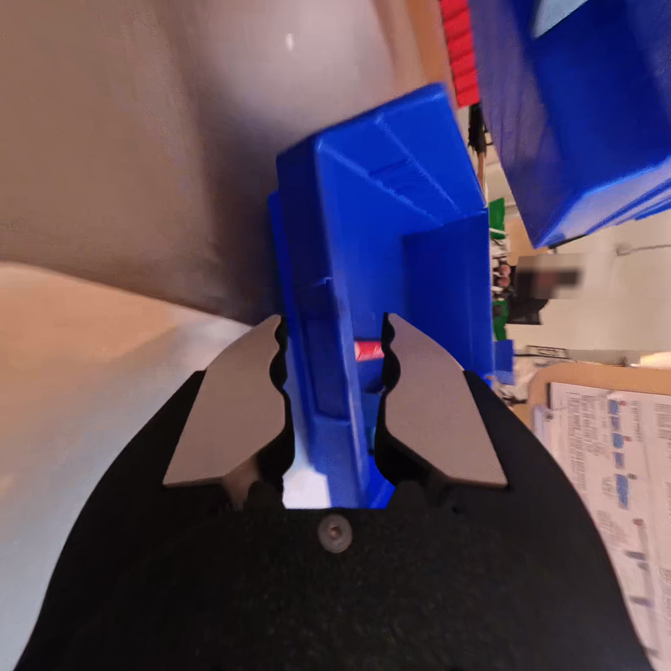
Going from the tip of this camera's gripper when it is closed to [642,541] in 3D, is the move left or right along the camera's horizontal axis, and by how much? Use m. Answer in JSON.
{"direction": "right", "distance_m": 0.340}

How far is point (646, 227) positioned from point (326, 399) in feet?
18.479

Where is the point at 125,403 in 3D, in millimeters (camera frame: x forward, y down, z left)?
(111, 27, 83)

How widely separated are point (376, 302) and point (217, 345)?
0.165m

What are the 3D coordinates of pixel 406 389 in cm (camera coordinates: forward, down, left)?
(8.5, 1.6, -2.1)

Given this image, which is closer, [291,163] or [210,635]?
[210,635]

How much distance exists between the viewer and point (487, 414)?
0.077 meters

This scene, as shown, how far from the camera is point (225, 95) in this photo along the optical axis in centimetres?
15.2

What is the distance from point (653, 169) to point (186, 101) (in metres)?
0.202

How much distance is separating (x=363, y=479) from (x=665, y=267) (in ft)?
17.722

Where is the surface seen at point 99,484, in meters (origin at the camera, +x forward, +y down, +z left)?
(0.061, 0.032, 0.051)

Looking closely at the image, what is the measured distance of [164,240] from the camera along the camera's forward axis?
12.4 centimetres

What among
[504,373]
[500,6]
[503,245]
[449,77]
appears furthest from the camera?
[503,245]

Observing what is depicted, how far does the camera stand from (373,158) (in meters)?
0.158

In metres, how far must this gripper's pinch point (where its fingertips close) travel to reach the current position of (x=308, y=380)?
0.035

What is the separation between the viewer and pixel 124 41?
0.112m

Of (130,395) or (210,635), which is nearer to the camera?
(210,635)

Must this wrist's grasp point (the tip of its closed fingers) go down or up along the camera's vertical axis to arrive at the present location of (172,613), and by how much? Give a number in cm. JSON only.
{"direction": "down", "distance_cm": 4.8}

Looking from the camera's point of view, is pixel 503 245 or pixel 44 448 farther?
pixel 503 245

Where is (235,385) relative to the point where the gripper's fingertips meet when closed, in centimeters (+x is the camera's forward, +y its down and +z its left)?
(-5.8, 2.4, 3.0)

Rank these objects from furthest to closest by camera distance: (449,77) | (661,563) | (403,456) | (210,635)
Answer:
1. (449,77)
2. (661,563)
3. (403,456)
4. (210,635)

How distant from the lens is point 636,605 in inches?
11.74

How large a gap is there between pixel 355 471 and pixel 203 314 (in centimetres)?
11.0

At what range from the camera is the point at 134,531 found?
0.053 metres

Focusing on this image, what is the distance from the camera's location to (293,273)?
0.463 ft

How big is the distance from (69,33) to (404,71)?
0.448 meters

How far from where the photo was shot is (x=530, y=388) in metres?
0.383
